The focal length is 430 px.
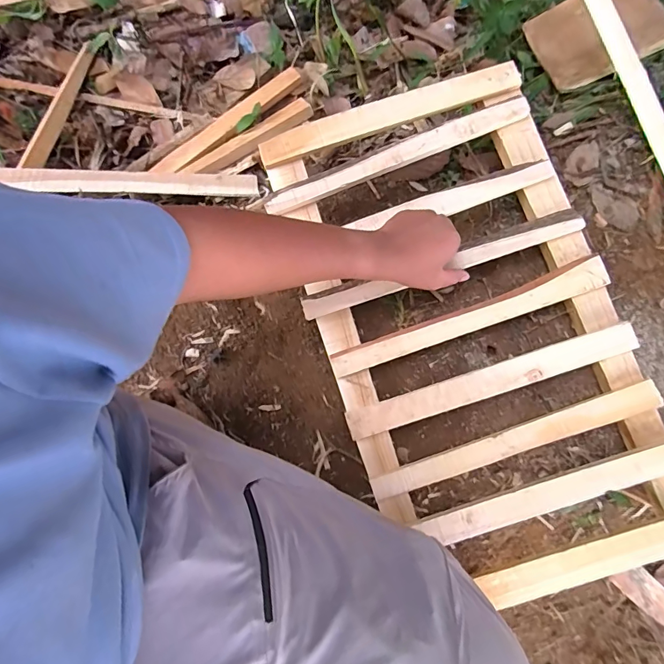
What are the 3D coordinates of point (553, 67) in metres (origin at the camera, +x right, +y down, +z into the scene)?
(0.371, -0.442, 0.695)

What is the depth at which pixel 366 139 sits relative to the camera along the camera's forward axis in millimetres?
789

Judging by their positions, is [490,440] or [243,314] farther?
[243,314]

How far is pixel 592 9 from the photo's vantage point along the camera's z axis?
2.044ft

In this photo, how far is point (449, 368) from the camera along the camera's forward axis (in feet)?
2.023

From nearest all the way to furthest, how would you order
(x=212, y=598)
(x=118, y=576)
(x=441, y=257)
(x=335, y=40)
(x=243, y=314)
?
(x=118, y=576) < (x=212, y=598) < (x=441, y=257) < (x=243, y=314) < (x=335, y=40)

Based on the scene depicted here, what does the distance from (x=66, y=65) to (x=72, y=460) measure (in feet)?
3.310

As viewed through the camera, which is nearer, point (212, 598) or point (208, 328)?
point (212, 598)

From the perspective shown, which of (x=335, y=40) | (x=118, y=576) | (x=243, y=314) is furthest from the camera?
(x=335, y=40)

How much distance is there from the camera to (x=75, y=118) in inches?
35.18

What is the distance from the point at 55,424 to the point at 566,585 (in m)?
0.608

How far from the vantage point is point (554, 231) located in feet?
1.910

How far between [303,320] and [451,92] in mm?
400

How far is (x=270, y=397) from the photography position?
0.654 meters

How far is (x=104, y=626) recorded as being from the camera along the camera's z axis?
28.6 cm

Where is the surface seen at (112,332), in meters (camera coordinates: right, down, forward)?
(-0.139, 0.000, 0.278)

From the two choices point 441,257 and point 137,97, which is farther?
point 137,97

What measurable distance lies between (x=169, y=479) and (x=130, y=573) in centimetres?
6.9

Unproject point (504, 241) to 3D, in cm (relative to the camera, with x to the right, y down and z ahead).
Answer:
(23.9, -12.6, 58.6)

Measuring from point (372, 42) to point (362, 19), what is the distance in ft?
0.255

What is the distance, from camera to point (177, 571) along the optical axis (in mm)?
355

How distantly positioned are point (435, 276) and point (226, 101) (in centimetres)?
63.2

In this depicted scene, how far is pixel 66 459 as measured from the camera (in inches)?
9.46
